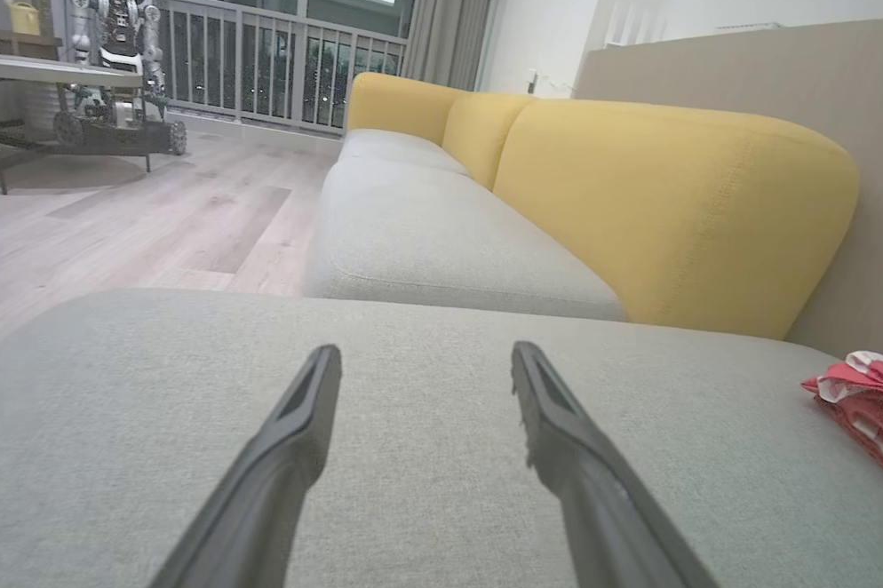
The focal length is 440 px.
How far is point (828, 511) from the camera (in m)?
0.301
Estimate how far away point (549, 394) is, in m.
0.084
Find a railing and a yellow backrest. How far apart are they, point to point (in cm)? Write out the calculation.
Railing: pixel (258, 63), depth: about 322.3 cm
Yellow backrest: pixel (696, 199), depth: about 69.8 cm
Gap in the image plane: about 224.4 cm
Depth gap = 322.3 - 69.8 = 252.5 cm
Total distance = sqrt(gap in the image plane^2 + depth gap^2) = sqrt(224.4^2 + 252.5^2) = 337.8 cm
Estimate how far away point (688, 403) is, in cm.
39.5
